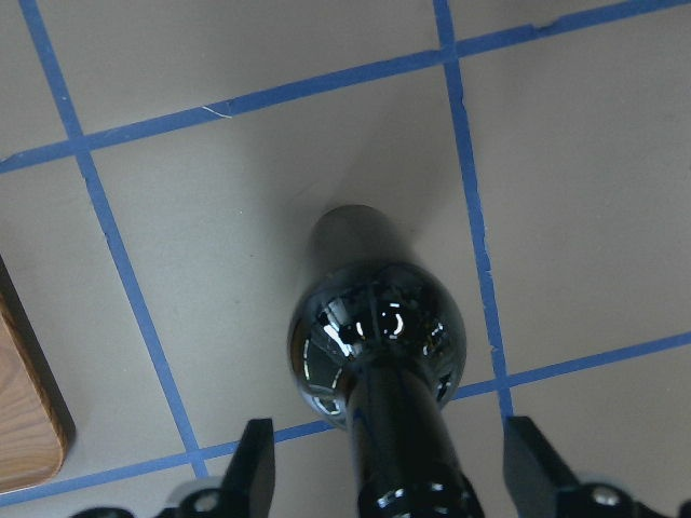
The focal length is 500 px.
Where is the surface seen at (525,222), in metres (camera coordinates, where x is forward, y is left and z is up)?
(0.344, -0.120, 0.024)

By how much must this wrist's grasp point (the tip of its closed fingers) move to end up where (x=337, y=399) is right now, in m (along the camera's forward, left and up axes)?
(0.019, 0.016, 0.007)

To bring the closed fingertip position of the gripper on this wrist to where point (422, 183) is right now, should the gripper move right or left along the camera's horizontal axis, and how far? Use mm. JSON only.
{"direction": "right", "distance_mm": 36}

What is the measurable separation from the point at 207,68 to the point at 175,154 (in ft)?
0.189

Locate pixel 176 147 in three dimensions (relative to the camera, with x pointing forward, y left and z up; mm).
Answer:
(318, 111, 71)

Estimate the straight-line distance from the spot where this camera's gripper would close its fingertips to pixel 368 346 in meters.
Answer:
0.031

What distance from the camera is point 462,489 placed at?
112mm

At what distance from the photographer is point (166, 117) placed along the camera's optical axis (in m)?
0.313

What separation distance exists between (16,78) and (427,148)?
0.257m

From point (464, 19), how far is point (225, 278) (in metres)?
0.227

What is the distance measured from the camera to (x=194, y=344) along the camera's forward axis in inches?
14.03

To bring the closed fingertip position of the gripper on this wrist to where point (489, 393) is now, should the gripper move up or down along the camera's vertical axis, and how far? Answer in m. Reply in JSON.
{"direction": "down", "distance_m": 0.044}

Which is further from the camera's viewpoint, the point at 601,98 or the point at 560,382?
the point at 560,382

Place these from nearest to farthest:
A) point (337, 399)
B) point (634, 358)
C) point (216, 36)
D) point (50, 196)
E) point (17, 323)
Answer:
point (337, 399) < point (216, 36) < point (50, 196) < point (17, 323) < point (634, 358)

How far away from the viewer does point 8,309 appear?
34.2 centimetres

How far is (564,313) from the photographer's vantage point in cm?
36.4

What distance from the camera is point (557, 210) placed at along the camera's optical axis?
0.343m

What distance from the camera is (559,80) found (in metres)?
0.319

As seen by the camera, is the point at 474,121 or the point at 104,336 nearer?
the point at 474,121

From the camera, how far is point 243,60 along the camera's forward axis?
12.06 inches

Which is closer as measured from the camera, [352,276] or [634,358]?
[352,276]

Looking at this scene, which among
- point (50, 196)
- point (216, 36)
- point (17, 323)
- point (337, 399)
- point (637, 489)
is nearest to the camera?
point (337, 399)

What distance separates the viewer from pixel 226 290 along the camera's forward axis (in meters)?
0.347

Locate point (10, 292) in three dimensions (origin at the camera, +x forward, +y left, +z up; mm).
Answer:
(339, 232, -24)

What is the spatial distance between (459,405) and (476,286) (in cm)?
9.6

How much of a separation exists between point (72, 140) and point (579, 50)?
0.324 m

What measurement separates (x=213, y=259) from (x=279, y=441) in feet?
0.495
